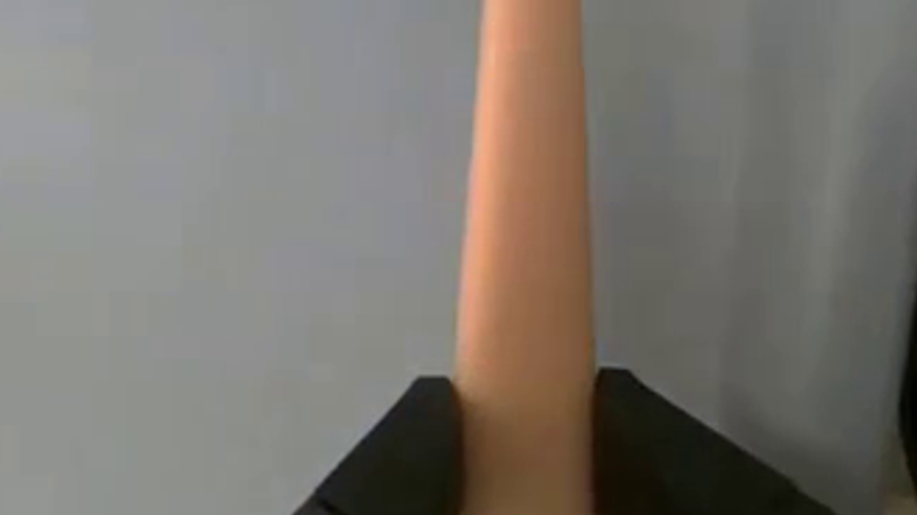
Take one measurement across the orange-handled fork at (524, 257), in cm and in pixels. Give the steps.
Real size ≈ 1.4 cm
Opposite edges: (462, 257), (591, 257)
Size in the image = 591 - 462 = 129 px
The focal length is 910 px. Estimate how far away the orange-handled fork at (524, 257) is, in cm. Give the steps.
Depth = focal length × real size / size in the image = 910 × 1.4 / 129 = 9.9 cm
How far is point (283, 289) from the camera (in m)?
0.136
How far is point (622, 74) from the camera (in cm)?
12.1
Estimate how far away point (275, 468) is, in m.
0.138
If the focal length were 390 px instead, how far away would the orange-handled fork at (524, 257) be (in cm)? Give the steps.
Depth = focal length × real size / size in the image = 390 × 1.4 / 129 = 4.2 cm
